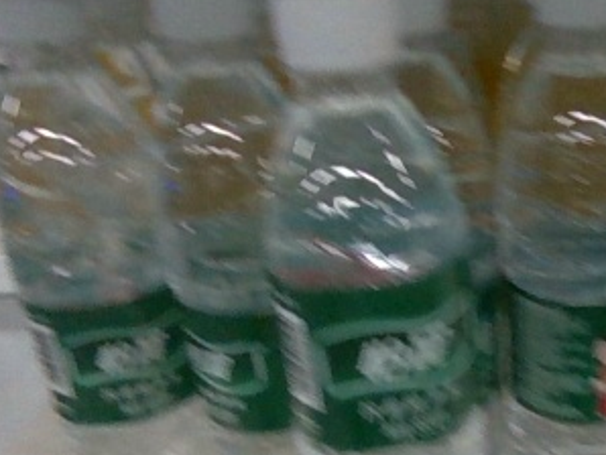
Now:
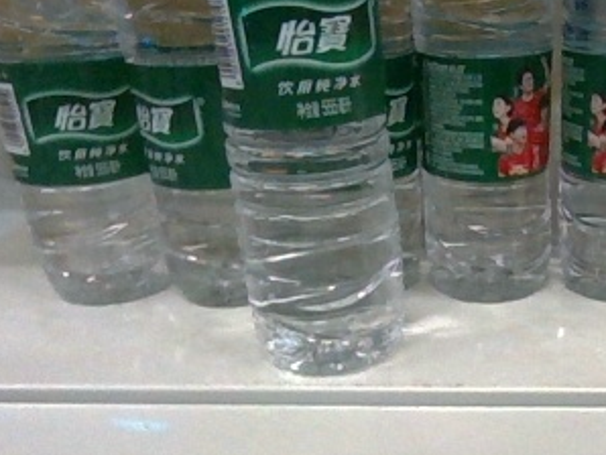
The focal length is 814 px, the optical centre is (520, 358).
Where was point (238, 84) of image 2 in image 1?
[318, 405]
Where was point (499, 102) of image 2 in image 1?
[602, 344]
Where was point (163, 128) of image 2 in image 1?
[219, 373]
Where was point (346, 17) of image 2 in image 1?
[445, 330]
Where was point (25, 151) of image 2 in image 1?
[68, 392]
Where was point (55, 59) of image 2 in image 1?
[98, 302]
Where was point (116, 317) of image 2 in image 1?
out of view
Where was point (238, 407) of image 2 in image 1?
out of view
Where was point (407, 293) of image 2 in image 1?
out of view
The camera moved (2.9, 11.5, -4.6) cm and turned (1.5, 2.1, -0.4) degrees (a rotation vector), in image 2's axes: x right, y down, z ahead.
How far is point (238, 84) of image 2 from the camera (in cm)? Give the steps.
Match in image 1: (318, 405)
Lens distortion: small
With the camera's turn undone = (318, 405) rotated by (-1.5, -2.1, 0.4) degrees = (285, 425)
Shift in y = 425 - 84 = 341 px
Pixels from centre = 425 - 358 = 67 px
Depth = (focal length * move down - pixels from centre * move ahead) / shift = (814 * 11.5 - 67 * (-4.6)) / 341 = (9361 - (-308.2)) / 341 = 9669.2 / 341 = 28.4 cm
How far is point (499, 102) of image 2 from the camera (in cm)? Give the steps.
Match in image 1: (602, 344)
Lens distortion: small
With the camera's turn undone = (602, 344) rotated by (-1.5, -2.1, 0.4) degrees = (572, 366)
Shift in y = 366 - 102 = 264 px
Pixels from centre = 366 - 358 = 8 px
Depth = (focal length * move down - pixels from centre * move ahead) / shift = (814 * 11.5 - 8 * (-4.6)) / 264 = (9361 - (-36.8)) / 264 = 9397.8 / 264 = 35.6 cm
